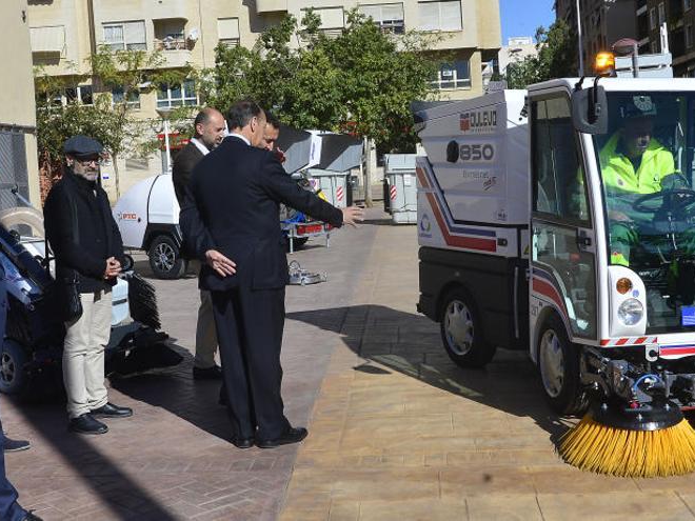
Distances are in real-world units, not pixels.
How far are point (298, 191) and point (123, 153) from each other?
50080mm

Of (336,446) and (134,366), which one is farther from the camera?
(134,366)

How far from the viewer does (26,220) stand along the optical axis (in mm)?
10112

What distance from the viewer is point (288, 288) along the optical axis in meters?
14.7

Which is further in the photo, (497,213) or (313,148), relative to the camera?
(313,148)

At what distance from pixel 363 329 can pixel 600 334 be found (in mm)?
4849

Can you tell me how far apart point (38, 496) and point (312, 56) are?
32.9m

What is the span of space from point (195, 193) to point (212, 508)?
203 centimetres

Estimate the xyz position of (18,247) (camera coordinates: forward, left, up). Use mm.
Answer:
(7922, 2396, 92)

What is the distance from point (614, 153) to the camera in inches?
247

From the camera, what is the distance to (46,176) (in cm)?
4112

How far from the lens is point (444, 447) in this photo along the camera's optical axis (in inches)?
250

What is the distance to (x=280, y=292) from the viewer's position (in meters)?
6.47

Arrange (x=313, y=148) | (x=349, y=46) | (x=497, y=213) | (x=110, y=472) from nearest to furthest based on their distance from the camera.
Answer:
1. (x=110, y=472)
2. (x=497, y=213)
3. (x=313, y=148)
4. (x=349, y=46)

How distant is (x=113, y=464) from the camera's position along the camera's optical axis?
6.34m

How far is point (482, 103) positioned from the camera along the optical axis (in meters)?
7.85

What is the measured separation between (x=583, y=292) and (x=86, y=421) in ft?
10.8

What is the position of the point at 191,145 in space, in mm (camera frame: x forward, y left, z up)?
(8367, 1207, 886)

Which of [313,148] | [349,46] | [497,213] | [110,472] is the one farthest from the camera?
[349,46]

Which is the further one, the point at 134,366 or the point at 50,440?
the point at 134,366

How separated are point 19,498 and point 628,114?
4.02 m

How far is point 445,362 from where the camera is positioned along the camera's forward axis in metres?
8.82

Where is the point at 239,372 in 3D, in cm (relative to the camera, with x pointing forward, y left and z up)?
(656, 65, -68)
